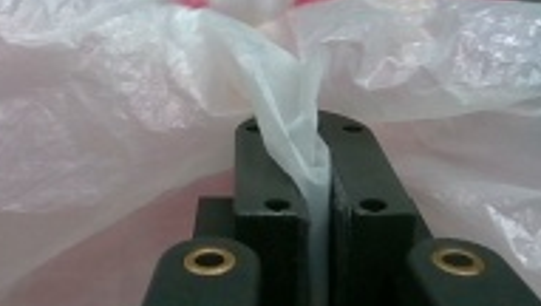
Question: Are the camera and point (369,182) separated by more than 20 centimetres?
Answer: no

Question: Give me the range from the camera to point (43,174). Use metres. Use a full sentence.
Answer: Measured from the camera, point (43,174) is 0.136 metres away.

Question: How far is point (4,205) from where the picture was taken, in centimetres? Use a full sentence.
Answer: From where the picture was taken, point (4,205) is about 13.6 centimetres away.

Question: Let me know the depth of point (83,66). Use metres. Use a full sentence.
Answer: From the lens, point (83,66) is about 0.133 metres away.

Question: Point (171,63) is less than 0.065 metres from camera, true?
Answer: no

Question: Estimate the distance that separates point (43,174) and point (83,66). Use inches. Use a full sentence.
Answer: As the crow flies, point (43,174) to point (83,66) is 1.0 inches.

